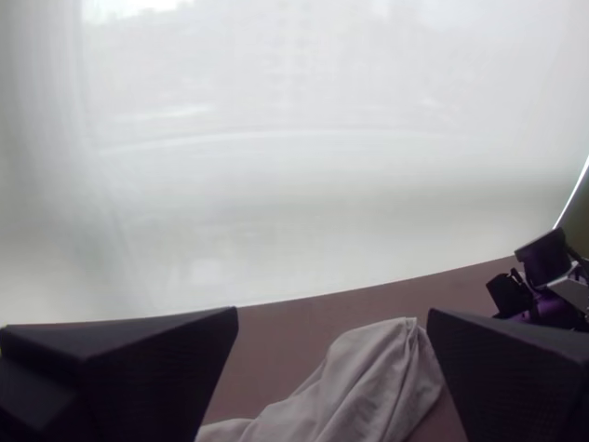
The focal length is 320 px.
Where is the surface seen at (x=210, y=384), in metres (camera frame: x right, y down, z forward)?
(-0.027, 0.050, 0.088)

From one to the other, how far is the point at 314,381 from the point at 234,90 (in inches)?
16.82

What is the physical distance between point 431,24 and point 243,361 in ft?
1.958

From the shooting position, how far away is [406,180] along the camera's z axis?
59.6 cm

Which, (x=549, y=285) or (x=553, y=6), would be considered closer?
(x=549, y=285)

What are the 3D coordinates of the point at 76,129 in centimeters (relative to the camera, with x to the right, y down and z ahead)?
(-33.6, -14.0, 39.4)

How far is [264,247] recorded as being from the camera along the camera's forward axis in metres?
0.617

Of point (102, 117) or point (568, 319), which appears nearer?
point (568, 319)

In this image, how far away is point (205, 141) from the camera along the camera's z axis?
1.538ft

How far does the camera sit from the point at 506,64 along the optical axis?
0.468 meters

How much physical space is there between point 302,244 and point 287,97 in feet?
0.956

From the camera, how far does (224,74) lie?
0.415m

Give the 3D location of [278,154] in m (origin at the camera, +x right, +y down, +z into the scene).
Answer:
(-0.027, -0.108, 0.510)

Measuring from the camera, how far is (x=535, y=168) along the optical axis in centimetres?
64.8

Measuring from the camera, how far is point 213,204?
53.7 centimetres

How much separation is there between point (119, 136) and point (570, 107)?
96.9cm

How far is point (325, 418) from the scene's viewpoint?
0.362 meters

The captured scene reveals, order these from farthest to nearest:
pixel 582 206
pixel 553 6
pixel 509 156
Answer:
pixel 582 206
pixel 509 156
pixel 553 6

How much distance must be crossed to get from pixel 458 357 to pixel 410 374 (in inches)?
15.75

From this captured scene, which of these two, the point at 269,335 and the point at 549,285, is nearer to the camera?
the point at 549,285

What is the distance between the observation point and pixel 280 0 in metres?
0.364

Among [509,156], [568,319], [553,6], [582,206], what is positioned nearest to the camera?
[568,319]

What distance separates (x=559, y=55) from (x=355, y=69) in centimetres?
50.3
